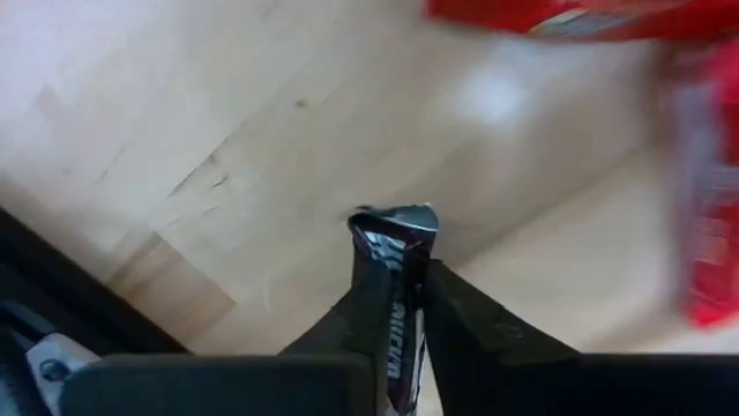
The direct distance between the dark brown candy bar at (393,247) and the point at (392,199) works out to 0.8 inches.
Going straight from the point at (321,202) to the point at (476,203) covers 1.9 inches.
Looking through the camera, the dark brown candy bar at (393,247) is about 4.1 inches away.
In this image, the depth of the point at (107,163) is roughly 4.6 inches.
